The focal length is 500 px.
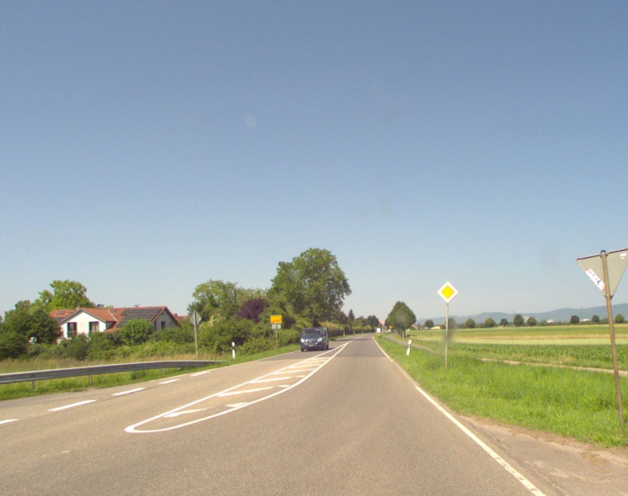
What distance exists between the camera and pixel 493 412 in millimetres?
8145

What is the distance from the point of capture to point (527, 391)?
1097 centimetres

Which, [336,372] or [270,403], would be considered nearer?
[270,403]

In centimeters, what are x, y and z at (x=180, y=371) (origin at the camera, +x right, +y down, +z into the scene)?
(-573, 525, 2149)

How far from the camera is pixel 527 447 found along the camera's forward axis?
589 centimetres

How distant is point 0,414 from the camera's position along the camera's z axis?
11570mm

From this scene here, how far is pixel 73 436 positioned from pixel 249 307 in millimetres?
48951

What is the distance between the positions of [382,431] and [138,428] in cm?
407

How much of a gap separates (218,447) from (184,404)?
5.06m

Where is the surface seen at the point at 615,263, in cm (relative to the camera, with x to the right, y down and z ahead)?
(466, 23, 748)

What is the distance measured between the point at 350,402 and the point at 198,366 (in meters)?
15.4

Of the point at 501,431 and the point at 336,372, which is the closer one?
the point at 501,431

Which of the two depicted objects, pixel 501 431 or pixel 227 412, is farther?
pixel 227 412

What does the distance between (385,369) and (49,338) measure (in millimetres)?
55766

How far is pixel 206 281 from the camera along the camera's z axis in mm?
64034

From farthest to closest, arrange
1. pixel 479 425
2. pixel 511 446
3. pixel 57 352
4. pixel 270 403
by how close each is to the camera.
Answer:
pixel 57 352 → pixel 270 403 → pixel 479 425 → pixel 511 446

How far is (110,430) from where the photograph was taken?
8.33 m

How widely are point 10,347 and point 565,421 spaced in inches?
2541

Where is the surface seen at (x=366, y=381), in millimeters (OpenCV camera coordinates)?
(1578, 3934, 14558)

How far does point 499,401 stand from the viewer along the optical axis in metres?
9.49

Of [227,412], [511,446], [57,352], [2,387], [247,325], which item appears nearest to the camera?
[511,446]

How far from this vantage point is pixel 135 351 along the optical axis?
181 ft

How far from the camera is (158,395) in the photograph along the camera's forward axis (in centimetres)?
1333
